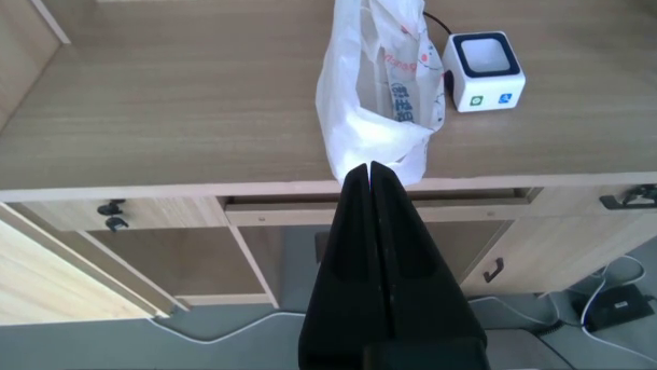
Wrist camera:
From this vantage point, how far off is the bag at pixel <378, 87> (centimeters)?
60.6 centimetres
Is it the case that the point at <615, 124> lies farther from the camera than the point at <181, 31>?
No
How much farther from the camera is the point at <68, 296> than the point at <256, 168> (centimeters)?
38.4 centimetres
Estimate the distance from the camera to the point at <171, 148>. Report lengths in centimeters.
53.4 centimetres
